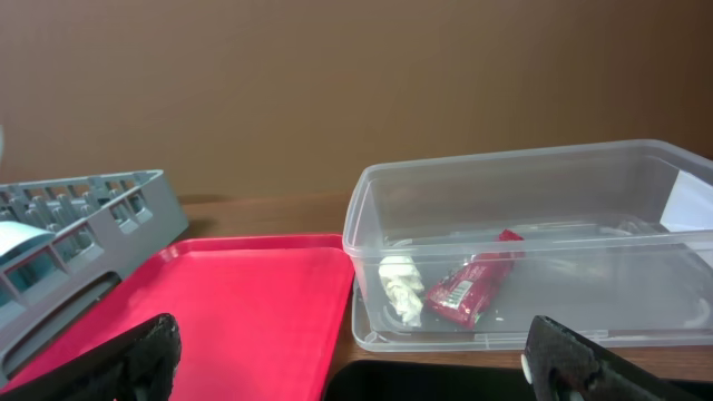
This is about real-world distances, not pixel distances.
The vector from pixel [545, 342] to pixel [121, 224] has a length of 56.8 centimeters.
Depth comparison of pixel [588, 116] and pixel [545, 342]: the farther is pixel [588, 116].
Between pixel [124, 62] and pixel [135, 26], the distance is 6.6 centimeters.
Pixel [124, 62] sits 59.3 centimeters from the camera.
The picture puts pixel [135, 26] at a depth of 56.4 centimeters.
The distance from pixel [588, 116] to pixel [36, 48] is 89.7 centimeters.
